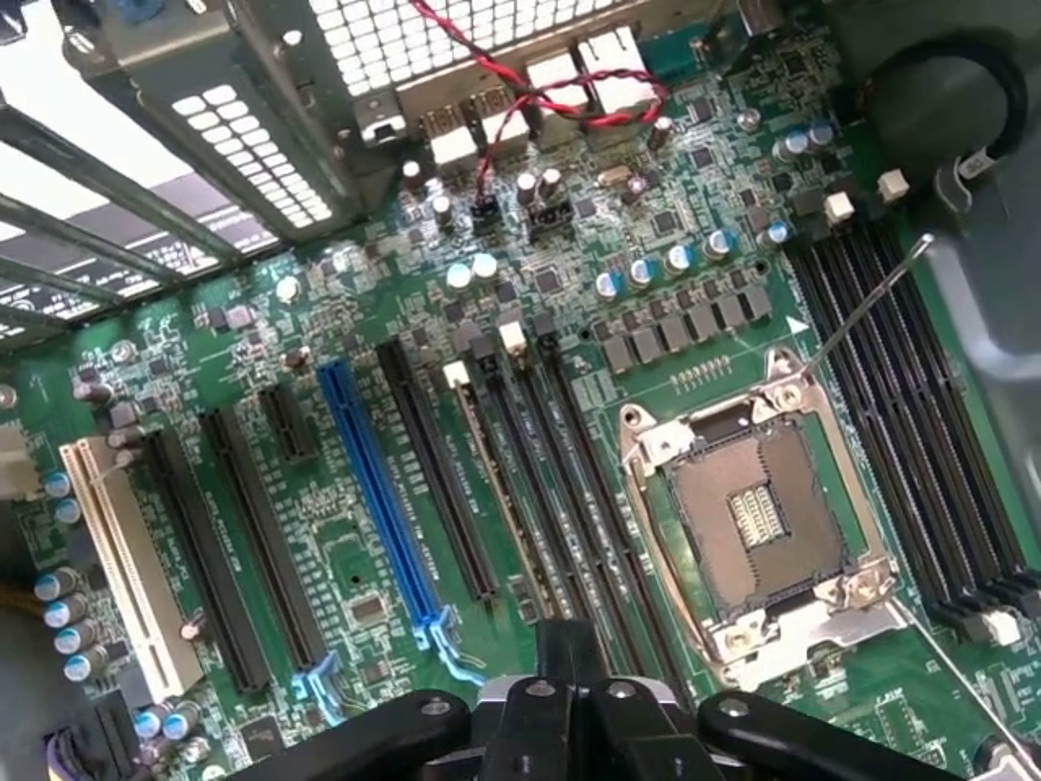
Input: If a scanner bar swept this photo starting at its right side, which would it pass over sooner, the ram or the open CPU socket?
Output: the open CPU socket
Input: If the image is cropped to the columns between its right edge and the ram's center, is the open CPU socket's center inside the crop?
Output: yes
